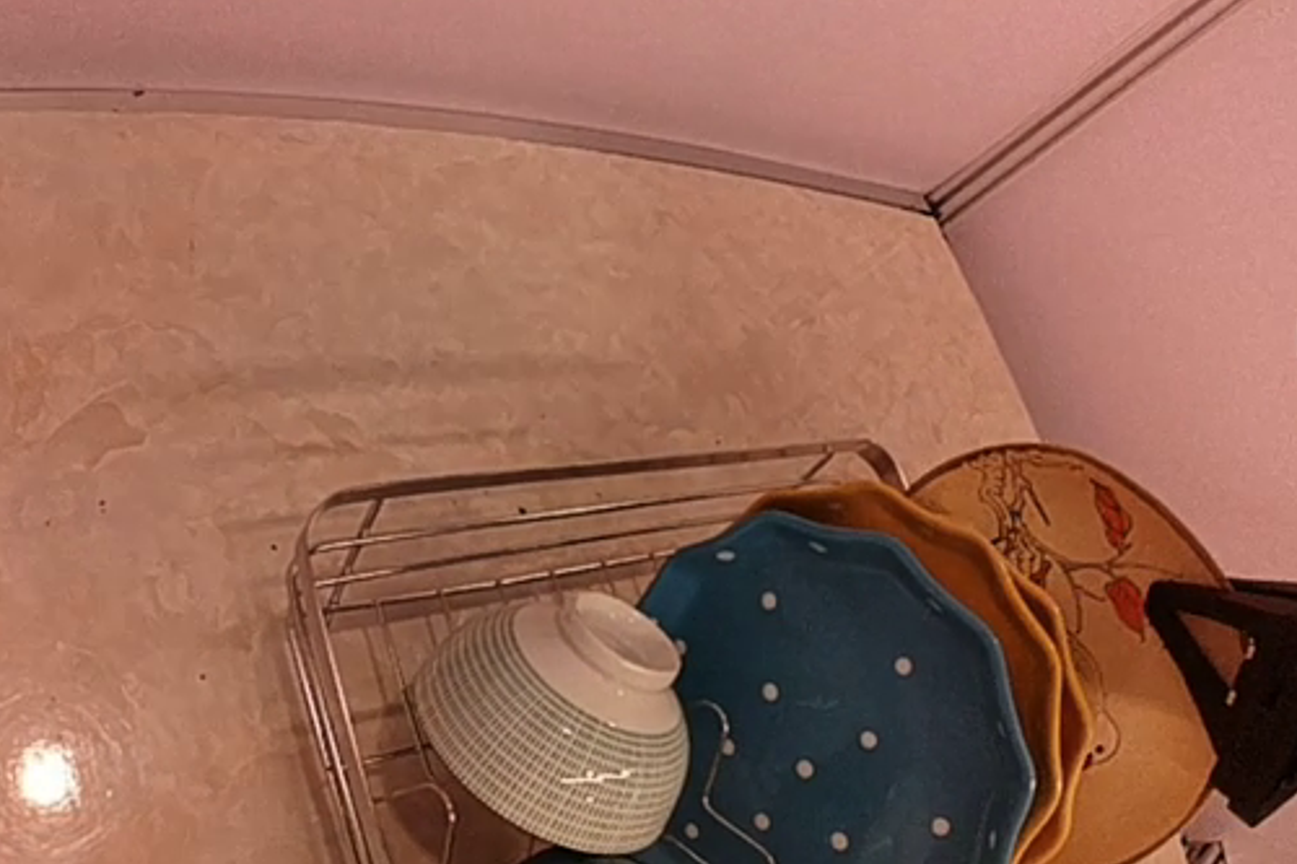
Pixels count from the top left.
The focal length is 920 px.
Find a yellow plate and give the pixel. <1020, 613>
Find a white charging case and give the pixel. This image doesn't seem to have a white charging case in it.
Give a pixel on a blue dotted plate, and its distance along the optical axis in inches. <857, 756>, 13.2 inches
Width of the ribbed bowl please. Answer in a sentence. From the image, the width of the ribbed bowl is estimated at 3.5 inches.
